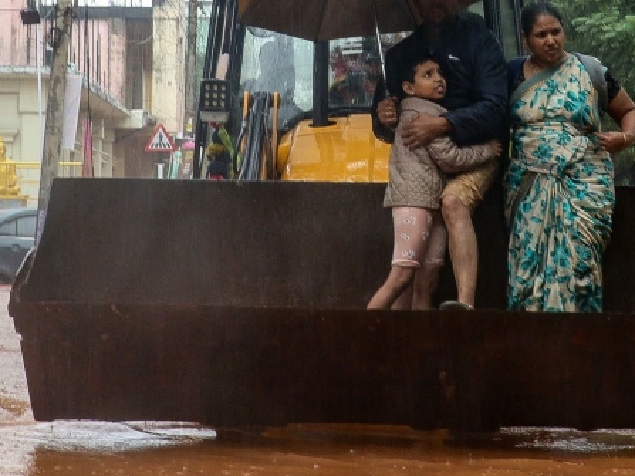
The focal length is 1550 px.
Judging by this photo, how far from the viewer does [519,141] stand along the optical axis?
725 centimetres

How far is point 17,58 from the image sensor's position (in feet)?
147

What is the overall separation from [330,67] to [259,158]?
728 mm

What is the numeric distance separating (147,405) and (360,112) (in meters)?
2.73

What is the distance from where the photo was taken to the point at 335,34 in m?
8.97

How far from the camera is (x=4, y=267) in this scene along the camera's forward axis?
28756 mm

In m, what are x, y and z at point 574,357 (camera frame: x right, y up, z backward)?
(1.12, -0.52, -6.77)

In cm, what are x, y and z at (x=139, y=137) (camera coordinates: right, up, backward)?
(-677, 385, -5917)

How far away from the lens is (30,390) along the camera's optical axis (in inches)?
275

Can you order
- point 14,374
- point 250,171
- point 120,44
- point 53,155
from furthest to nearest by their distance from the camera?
point 120,44
point 53,155
point 14,374
point 250,171

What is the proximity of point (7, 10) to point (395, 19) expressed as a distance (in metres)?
36.5

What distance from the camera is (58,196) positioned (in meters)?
7.39

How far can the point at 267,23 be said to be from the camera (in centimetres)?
886

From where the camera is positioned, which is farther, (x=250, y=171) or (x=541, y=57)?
(x=250, y=171)

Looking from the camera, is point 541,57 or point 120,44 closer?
point 541,57

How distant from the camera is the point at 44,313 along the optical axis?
688 centimetres

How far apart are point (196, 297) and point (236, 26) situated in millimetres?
2824

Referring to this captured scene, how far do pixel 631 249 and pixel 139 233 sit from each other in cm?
236

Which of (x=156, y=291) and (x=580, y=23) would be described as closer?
(x=156, y=291)

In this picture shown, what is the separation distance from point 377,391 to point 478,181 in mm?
1089

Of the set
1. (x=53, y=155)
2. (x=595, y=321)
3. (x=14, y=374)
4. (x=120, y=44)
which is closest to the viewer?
(x=595, y=321)

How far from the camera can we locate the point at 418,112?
7.16 meters

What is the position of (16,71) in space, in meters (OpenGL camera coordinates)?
(-7.74, 4.27, -39.85)
